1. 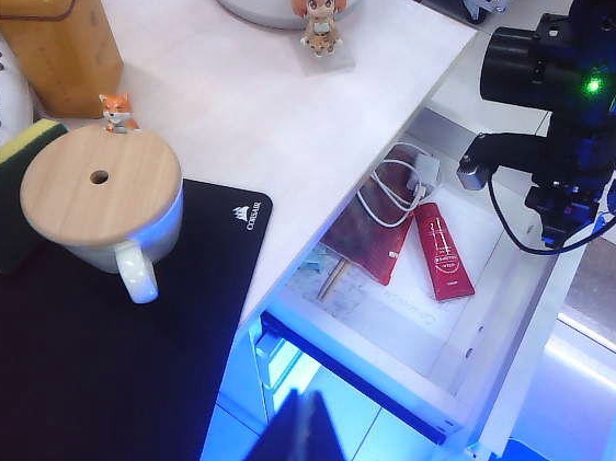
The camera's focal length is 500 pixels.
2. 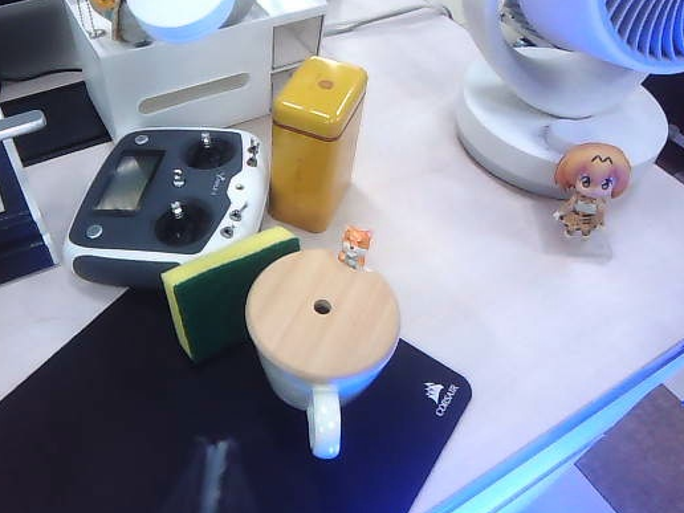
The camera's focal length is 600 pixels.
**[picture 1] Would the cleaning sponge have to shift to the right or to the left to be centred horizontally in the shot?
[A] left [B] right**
B

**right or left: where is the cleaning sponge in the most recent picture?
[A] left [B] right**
A

